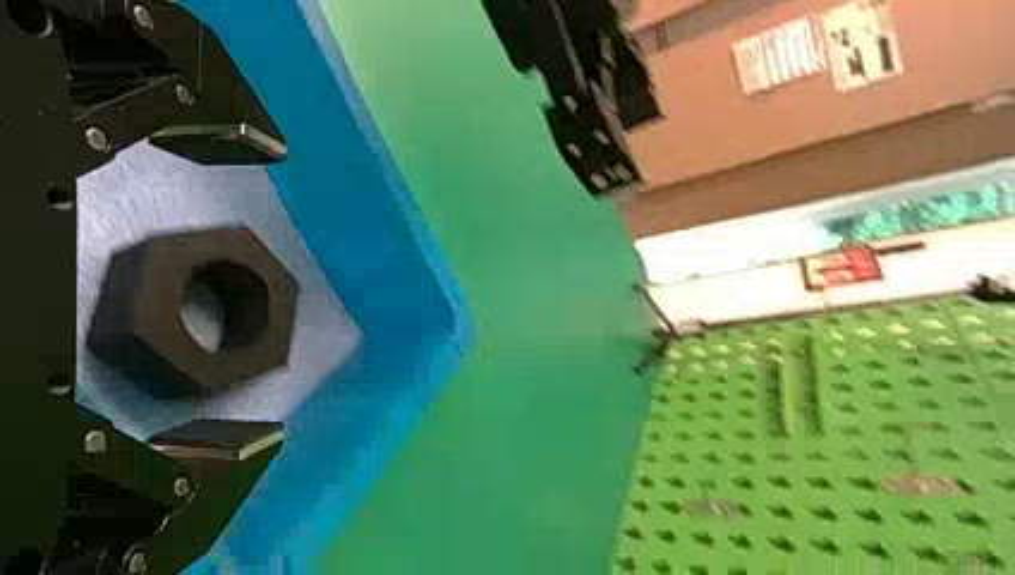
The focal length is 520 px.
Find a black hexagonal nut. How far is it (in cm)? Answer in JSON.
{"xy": [142, 341], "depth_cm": 24.2}
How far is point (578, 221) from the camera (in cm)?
85.8
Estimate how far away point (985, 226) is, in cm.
122.7
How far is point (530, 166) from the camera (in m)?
0.753
